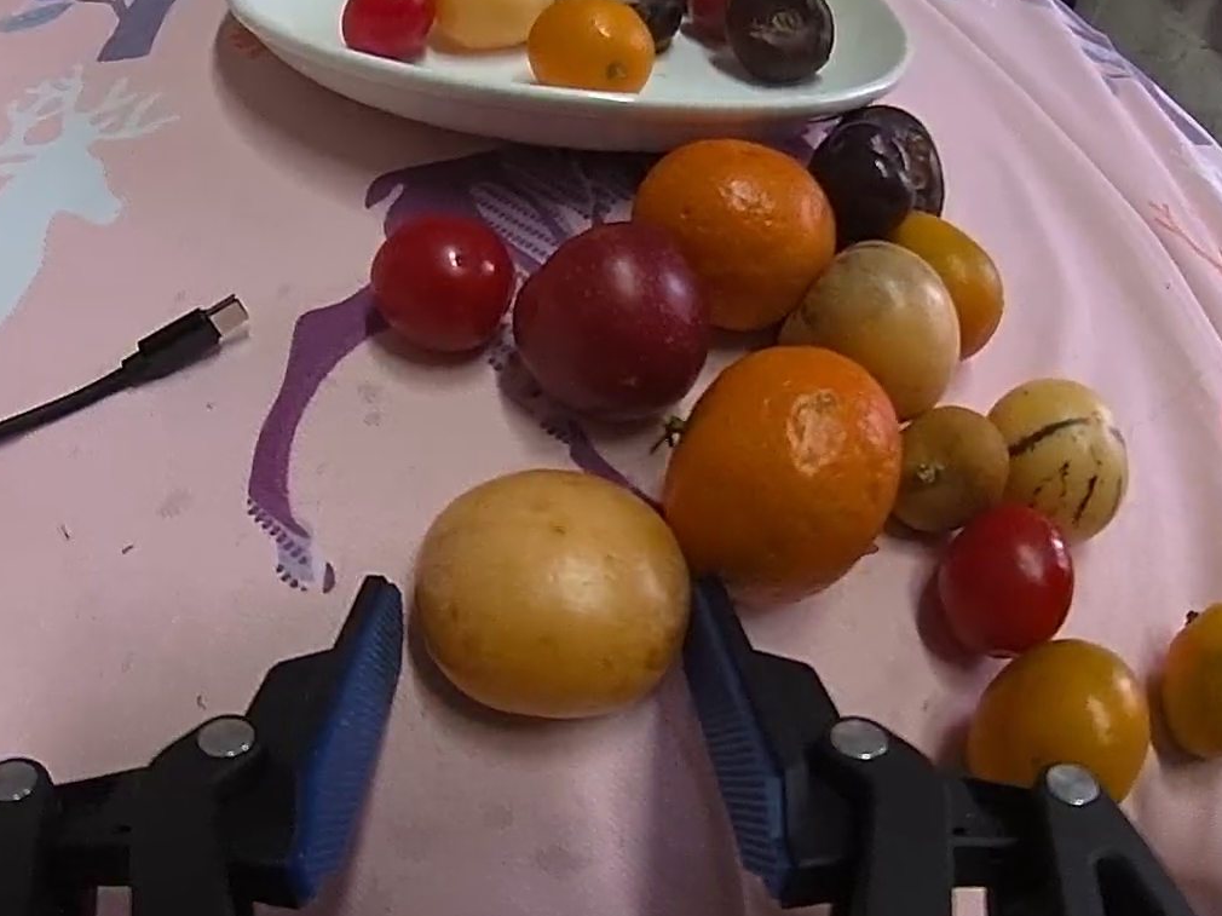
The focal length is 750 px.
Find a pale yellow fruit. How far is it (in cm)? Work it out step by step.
Location: (552, 581)
Endpoints: (415, 585), (689, 602)
Size in the image = √((689 - 415)² + (602 - 585)²) = 275 px
Real size ≈ 4.2 cm
Depth = focal length × real size / size in the image = 750 × 4.2 / 275 = 11.5 cm
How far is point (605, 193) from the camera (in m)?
0.20
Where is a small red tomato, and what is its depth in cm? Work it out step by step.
Location: (444, 275)
Endpoints: (442, 215), (442, 352)
Size in the image = 352 - 215 = 137 px
Real size ≈ 2.9 cm
Depth = focal length × real size / size in the image = 750 × 2.9 / 137 = 15.9 cm
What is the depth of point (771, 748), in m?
0.08
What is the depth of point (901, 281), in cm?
13.8
